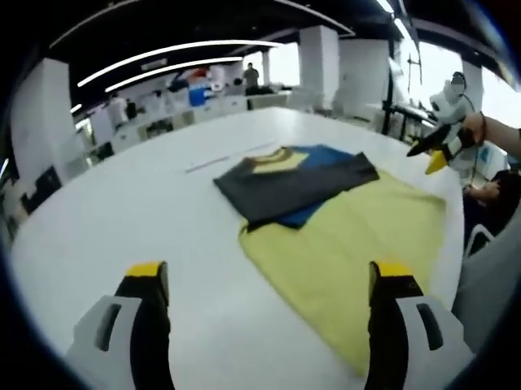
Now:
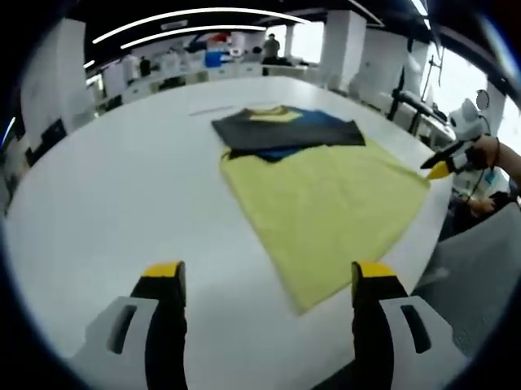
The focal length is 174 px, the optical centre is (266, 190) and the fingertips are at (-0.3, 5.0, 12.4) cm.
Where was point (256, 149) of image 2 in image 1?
[275, 216]
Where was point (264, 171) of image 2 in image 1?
[291, 242]
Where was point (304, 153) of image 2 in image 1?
[325, 207]
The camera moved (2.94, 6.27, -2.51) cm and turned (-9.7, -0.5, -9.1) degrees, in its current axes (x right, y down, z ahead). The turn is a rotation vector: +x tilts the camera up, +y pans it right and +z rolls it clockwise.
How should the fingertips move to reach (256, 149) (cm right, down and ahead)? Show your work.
Match in image 1: (275, 216)
Lens distortion: small
With the camera's turn undone = (275, 216) rotated by (9.7, 0.5, 9.1) degrees = (275, 188)
Disparity in y = 188 − 149 = 39 px
Pixels from centre = 188 − 190 = -2 px
Depth = (focal length × move down − pixels from centre × move ahead) / disparity = (174 × 6.27 − (-2) × (-2.51)) / 39 = (1090.98 − 5.02) / 39 = 1085.96 / 39 = 27.8 cm
Right of the camera ≈ -1.6 cm
Down from the camera ≈ -6.7 cm
Offset = (right, down, depth) − fingertips = (-1.6, -6.7, 27.8) − (-0.3, 5.0, 12.4) = (-1.3, -11.7, 15.4) cm
Between the fingers? no
